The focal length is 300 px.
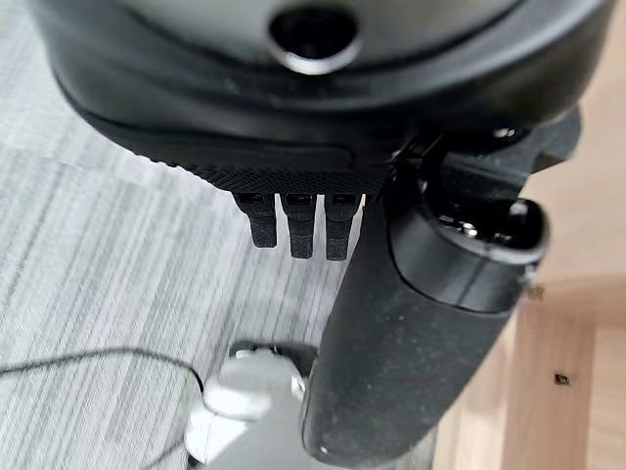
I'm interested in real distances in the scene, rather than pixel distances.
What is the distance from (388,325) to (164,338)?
23.91 inches

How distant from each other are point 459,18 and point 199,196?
0.64m

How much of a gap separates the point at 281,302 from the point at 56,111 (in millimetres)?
577

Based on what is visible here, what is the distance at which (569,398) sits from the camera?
1.917 feet

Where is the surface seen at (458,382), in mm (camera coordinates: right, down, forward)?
(30, 31, 68)

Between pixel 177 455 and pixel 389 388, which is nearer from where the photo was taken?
pixel 389 388

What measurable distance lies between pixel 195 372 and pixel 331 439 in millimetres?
567

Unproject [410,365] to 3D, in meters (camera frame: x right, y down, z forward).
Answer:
(0.019, 0.027, 0.066)

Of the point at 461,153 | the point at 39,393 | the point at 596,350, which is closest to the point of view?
the point at 461,153

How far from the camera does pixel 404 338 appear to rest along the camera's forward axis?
64 mm

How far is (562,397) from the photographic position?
22.83 inches

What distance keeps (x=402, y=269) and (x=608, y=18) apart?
0.173ft

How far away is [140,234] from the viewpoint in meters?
0.58

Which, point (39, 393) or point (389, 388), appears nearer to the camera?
point (389, 388)

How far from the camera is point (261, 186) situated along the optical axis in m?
0.09

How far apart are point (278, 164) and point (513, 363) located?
0.67m

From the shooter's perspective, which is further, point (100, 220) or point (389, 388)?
point (100, 220)

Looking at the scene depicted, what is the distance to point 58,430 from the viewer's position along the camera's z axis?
504 millimetres

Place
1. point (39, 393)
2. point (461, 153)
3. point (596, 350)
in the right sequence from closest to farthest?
1. point (461, 153)
2. point (39, 393)
3. point (596, 350)

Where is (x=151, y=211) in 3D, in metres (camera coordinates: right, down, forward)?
(-0.346, -0.065, 0.589)

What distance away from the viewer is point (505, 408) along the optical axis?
1.800 feet

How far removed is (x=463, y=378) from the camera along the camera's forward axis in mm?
67

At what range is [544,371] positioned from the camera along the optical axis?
576 mm
